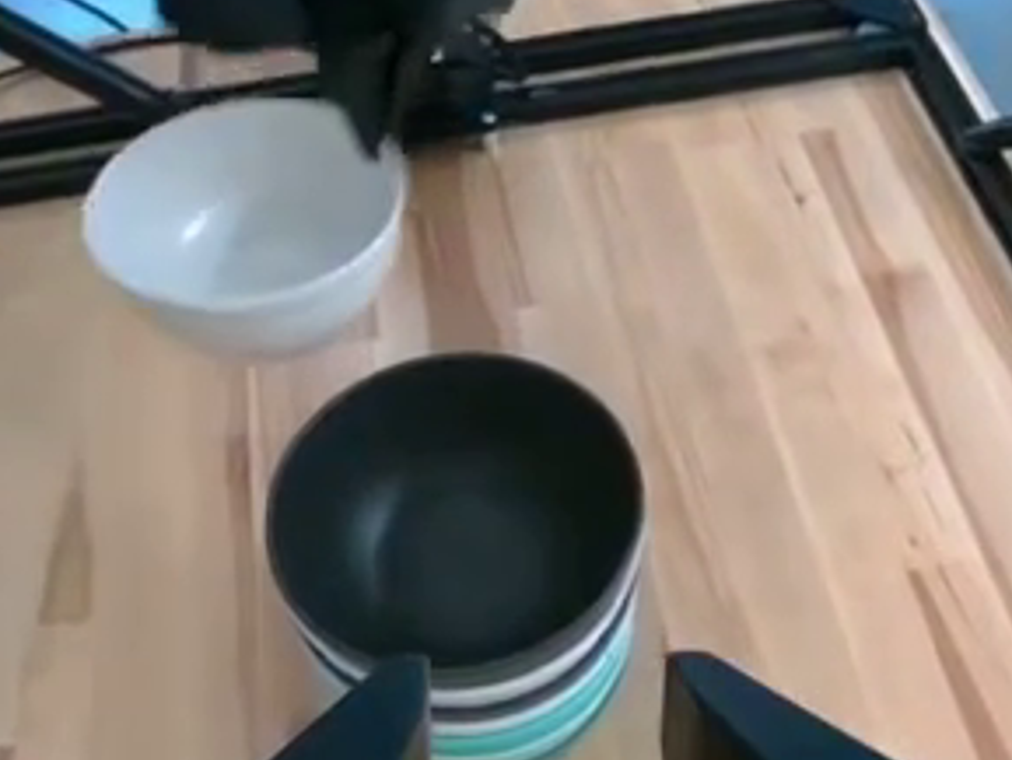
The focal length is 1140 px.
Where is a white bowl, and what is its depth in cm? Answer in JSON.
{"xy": [239, 218], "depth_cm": 58.4}
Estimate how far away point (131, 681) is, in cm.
62.9
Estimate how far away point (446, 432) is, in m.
0.514
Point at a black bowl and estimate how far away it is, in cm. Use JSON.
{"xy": [456, 509], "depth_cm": 51.9}
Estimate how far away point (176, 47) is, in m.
0.921
